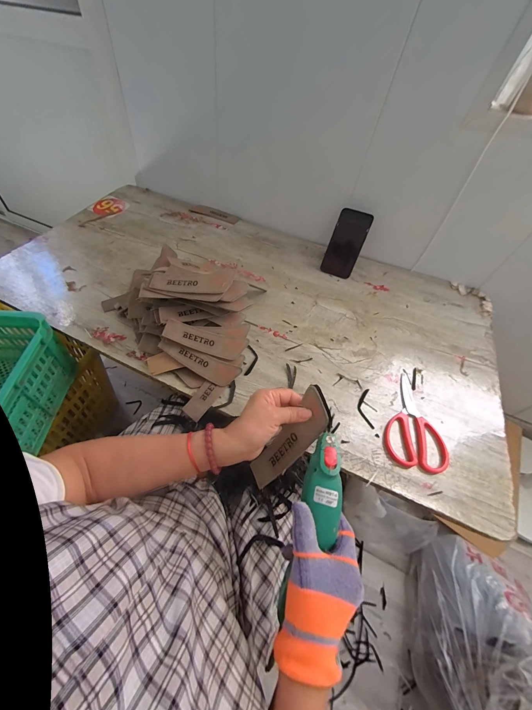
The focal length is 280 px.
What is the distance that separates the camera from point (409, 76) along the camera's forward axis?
1.764 ft

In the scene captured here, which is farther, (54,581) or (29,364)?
(29,364)

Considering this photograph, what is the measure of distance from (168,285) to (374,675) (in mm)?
1051

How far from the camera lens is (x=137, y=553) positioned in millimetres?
259

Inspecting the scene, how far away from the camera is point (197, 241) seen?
0.812 m

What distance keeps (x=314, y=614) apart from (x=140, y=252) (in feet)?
2.683

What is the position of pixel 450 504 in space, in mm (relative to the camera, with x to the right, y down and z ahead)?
(287, 228, 507)

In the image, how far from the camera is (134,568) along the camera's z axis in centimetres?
24.8

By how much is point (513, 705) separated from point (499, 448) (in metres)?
0.465

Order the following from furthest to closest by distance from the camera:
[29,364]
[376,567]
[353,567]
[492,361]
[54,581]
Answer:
1. [376,567]
2. [492,361]
3. [29,364]
4. [353,567]
5. [54,581]

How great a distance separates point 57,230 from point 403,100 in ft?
3.144

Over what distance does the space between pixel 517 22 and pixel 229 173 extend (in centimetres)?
79.2

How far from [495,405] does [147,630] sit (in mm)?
679

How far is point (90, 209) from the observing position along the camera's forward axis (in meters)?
0.829

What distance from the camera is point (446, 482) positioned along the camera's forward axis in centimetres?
52.4

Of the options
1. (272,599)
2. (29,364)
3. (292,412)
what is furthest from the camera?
(29,364)

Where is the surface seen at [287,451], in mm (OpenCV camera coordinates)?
(25, 125, 410)

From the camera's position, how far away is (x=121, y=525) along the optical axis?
269mm

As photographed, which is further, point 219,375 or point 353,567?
point 219,375

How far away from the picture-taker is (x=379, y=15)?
884mm

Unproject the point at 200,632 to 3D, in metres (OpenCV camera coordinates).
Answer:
(-0.062, 0.244, 0.279)

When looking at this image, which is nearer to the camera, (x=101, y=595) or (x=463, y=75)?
(x=101, y=595)

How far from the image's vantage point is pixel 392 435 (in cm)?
55.3
